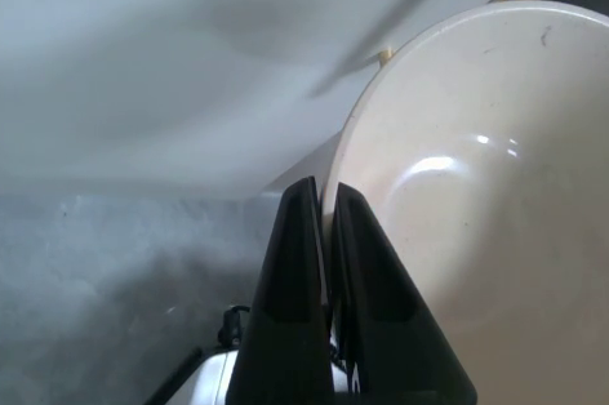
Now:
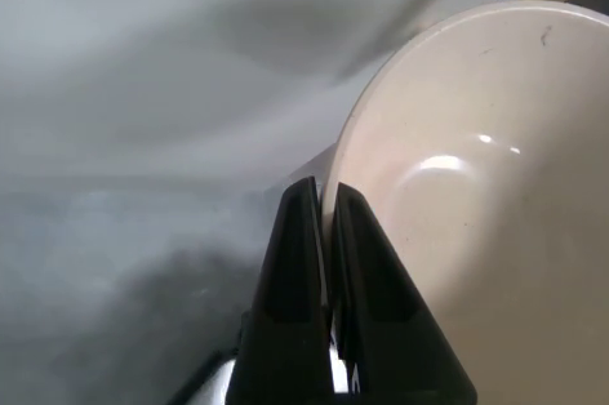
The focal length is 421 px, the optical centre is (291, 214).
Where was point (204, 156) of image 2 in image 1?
[193, 162]
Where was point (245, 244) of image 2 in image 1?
[227, 251]
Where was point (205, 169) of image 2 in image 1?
[192, 175]
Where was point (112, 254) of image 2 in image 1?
[96, 258]
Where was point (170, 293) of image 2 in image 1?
[152, 297]
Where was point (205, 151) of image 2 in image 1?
[195, 156]
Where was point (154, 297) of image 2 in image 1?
[135, 301]
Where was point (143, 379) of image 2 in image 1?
[122, 382]
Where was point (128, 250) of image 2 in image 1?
[111, 255]
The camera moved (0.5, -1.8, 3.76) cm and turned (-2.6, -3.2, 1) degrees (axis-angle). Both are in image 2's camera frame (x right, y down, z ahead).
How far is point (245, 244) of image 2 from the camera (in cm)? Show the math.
In image 1: (227, 251)
Lens distortion: small
Without the rotation = (227, 251) rotated by (2.6, 3.2, -1) degrees = (252, 233)
Shift in y = 233 − 244 = -11 px
Pixels from centre = 233 − 214 = 19 px
Depth = (focal length × move down − pixels from centre × move ahead) / shift = (421 × (-1.8) − 19 × 3.76) / (-11) = (-757.8 − 71.44) / (-11) = -829.24 / (-11) = 75.4 cm
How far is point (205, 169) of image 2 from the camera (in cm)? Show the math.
In image 1: (192, 175)
Lens distortion: small
Without the rotation = (192, 175) rotated by (2.6, 3.2, -1) degrees = (215, 158)
Shift in y = 158 − 169 = -11 px
Pixels from centre = 158 − 214 = -56 px
Depth = (focal length × move down − pixels from centre × move ahead) / shift = (421 × (-1.8) − (-56) × 3.76) / (-11) = (-757.8 − (-210.56)) / (-11) = -547.24 / (-11) = 49.7 cm
